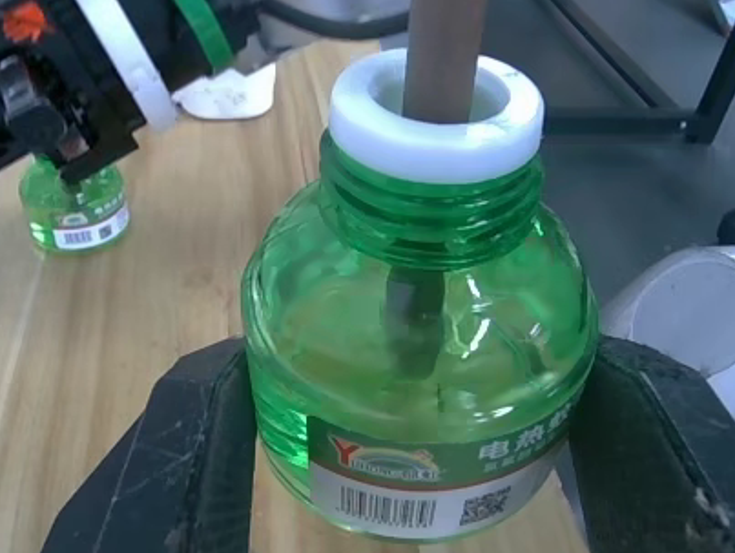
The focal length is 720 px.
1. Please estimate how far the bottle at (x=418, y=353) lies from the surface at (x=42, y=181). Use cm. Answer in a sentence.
The segment joining the bottle at (x=418, y=353) and the surface at (x=42, y=181) has a length of 26.7 cm.
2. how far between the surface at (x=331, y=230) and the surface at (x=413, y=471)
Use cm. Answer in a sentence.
As the crow flies, the surface at (x=331, y=230) to the surface at (x=413, y=471) is 2.8 cm.
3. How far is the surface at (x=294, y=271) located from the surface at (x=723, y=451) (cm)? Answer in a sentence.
The surface at (x=294, y=271) and the surface at (x=723, y=451) sit about 4.6 cm from each other.
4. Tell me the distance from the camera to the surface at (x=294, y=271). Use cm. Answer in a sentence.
The picture puts the surface at (x=294, y=271) at a depth of 8.1 cm.
